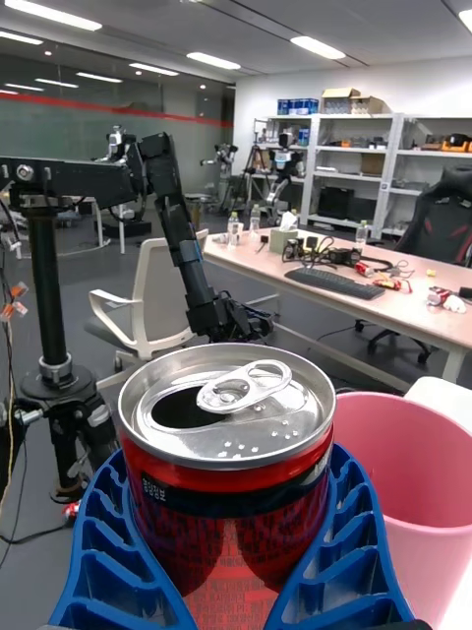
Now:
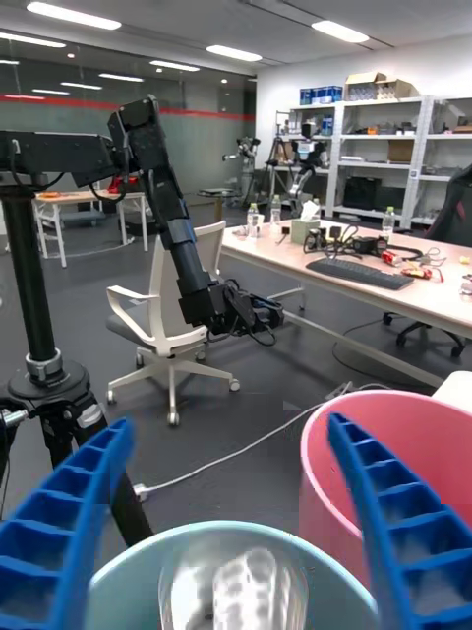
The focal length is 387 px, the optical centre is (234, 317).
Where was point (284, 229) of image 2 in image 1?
[263, 238]
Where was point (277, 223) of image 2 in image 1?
[256, 232]
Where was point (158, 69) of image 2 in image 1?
[137, 71]
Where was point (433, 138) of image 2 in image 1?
[402, 153]
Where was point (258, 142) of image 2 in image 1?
[235, 149]
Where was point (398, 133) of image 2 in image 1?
[371, 147]
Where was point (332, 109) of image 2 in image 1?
[309, 121]
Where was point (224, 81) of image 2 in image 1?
[203, 86]
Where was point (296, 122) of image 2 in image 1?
[273, 131]
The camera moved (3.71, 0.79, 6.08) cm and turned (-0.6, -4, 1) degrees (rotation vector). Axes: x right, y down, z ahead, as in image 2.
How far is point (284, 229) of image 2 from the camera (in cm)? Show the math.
In image 1: (263, 238)
Lens distortion: small
With the camera's turn undone = (263, 238) rotated by (0.6, 4, -1) degrees = (289, 232)
Shift in x = 289 - 284 = 5 px, too small to triangulate
Depth ≈ 246.2 cm
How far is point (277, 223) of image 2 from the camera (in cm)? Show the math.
In image 1: (256, 232)
Lens distortion: small
With the camera's turn undone = (256, 232) rotated by (0.6, 4, -1) degrees = (282, 227)
Shift in x = 282 - 277 = 5 px, too small to triangulate
Depth ≈ 266.9 cm
